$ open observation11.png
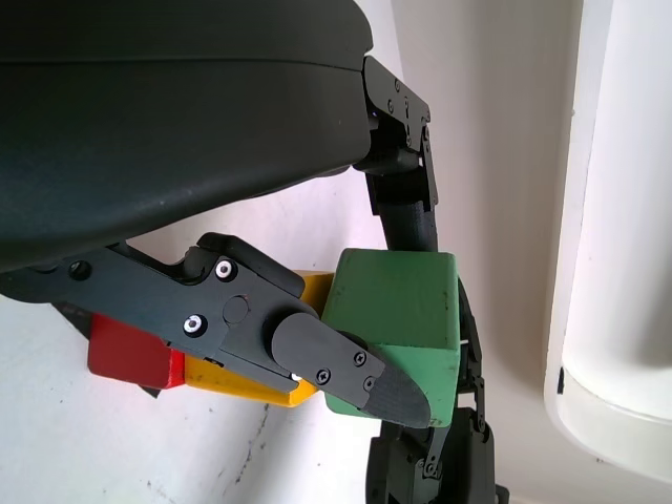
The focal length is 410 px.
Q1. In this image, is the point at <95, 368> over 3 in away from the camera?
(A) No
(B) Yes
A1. (B)

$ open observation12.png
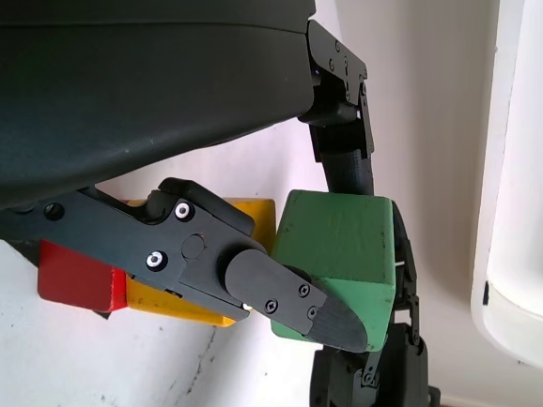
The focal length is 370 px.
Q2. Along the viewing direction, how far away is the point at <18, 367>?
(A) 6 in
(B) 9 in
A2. (A)

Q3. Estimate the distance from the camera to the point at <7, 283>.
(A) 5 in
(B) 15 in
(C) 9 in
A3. (A)

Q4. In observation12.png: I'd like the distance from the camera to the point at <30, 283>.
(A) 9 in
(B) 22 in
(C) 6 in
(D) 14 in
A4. (C)

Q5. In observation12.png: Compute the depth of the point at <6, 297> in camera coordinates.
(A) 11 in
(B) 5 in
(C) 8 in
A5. (B)

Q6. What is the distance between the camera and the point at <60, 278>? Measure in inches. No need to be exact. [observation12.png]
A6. 6 in

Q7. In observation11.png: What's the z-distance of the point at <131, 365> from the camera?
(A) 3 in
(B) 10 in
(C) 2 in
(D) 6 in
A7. (D)

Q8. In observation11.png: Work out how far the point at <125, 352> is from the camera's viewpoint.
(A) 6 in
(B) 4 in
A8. (A)

